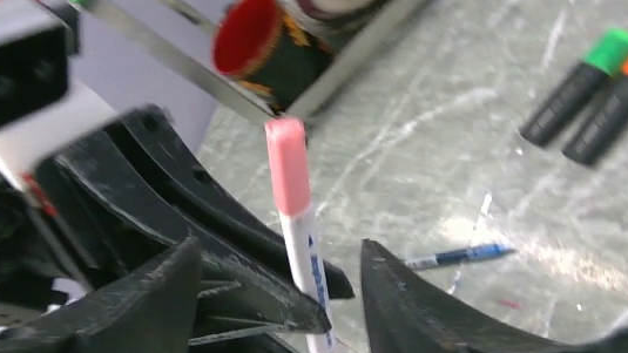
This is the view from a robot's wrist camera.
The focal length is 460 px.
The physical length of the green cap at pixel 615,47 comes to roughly 0.035 m.
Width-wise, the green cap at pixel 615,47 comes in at 0.025 m.
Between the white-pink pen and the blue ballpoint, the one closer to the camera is the white-pink pen.
